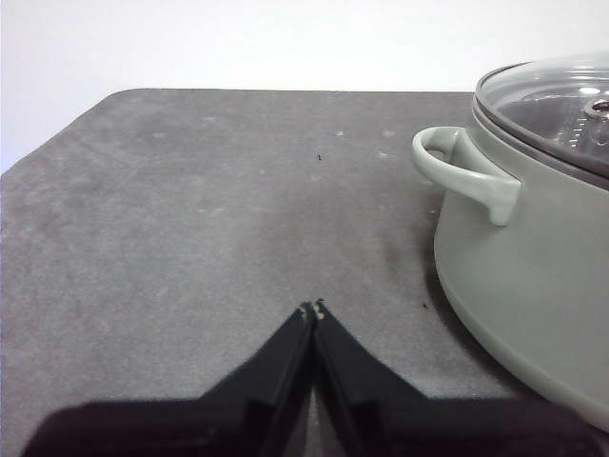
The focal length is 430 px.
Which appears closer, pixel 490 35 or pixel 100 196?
pixel 100 196

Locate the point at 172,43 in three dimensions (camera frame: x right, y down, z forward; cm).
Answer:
(-22.5, -30.2, 70.5)

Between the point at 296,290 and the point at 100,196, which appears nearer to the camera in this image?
the point at 296,290

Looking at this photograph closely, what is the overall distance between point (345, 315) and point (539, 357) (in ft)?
0.39

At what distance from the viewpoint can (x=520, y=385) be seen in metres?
0.25

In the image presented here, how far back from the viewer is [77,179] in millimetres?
458

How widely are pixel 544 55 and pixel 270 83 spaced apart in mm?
452

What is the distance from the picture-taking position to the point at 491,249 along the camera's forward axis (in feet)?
0.72

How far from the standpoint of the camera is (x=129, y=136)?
1.841 ft

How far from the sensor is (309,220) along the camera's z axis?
0.39 meters

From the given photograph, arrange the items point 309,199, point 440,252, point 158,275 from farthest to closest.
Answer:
point 309,199 → point 158,275 → point 440,252

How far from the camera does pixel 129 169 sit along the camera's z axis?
18.85 inches

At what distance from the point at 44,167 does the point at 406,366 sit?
1.459ft

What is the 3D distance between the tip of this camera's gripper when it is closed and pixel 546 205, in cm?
12.2

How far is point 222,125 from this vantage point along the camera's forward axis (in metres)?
0.60

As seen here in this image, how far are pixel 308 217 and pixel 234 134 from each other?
0.747 ft

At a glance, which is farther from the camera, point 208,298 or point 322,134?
point 322,134

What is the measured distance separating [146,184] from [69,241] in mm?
109

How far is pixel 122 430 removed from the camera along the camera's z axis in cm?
5.2

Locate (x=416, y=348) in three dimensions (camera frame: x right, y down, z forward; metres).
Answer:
(0.065, 0.075, 0.270)

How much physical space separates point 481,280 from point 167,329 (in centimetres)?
19.5

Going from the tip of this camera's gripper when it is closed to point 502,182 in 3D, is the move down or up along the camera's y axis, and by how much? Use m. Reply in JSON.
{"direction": "up", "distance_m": 0.048}

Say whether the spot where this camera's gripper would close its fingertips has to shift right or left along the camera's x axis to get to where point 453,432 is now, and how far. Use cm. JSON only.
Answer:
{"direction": "right", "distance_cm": 1.7}

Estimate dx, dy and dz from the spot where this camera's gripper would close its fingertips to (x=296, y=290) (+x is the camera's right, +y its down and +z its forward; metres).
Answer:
(-0.011, 0.018, 0.182)

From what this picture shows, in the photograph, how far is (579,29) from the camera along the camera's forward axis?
0.69 metres

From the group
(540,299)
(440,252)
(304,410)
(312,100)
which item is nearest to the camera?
(304,410)

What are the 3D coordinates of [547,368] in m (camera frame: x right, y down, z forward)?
(0.113, 0.067, 0.209)
